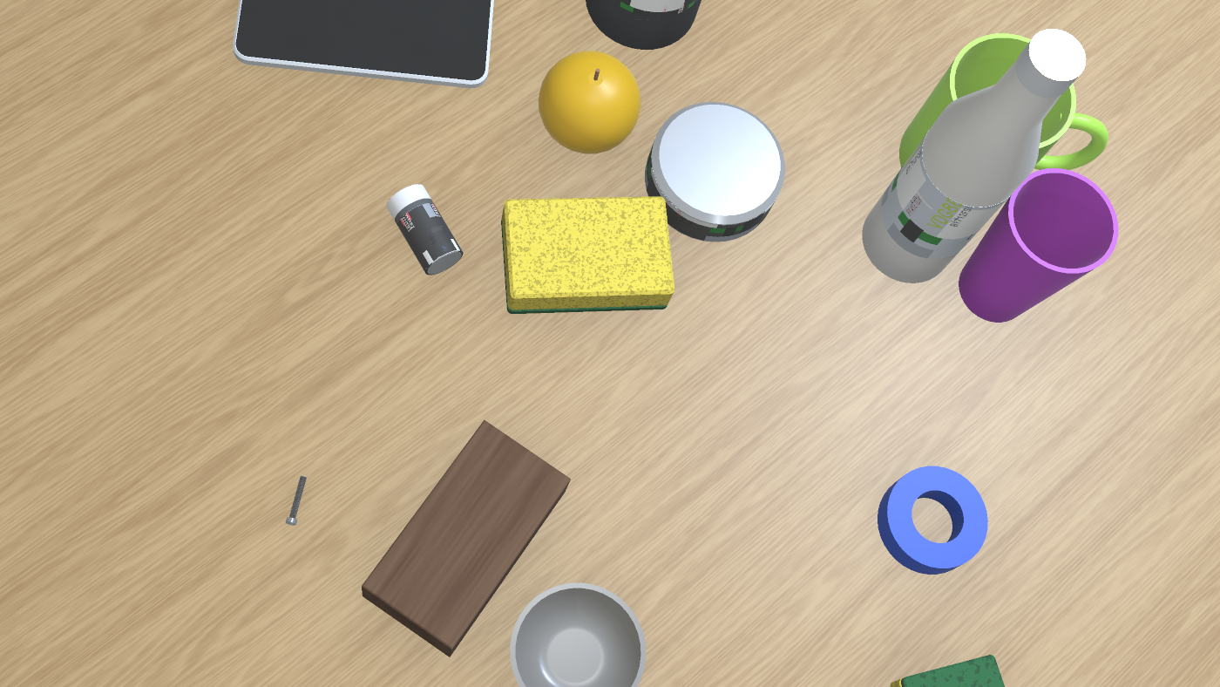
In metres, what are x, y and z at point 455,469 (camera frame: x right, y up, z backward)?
(-0.087, -0.071, -0.825)

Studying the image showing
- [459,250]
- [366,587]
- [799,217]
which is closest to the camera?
[366,587]

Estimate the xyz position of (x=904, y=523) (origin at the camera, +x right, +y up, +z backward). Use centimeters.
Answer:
(17.3, -10.6, -86.7)

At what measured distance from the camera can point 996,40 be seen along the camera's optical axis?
0.91m

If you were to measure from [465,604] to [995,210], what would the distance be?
0.38 meters

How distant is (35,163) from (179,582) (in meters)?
0.27

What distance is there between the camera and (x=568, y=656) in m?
0.83

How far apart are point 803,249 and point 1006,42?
178 mm

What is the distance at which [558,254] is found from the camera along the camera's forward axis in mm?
884

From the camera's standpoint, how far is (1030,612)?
2.884ft

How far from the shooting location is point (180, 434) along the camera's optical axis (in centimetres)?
84.4

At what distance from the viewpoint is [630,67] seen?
38.10 inches

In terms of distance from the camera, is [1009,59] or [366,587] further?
[1009,59]

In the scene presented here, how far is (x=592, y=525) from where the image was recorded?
0.86m

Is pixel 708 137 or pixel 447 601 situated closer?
pixel 447 601

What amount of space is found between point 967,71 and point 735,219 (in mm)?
183

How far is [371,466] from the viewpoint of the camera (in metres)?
0.85
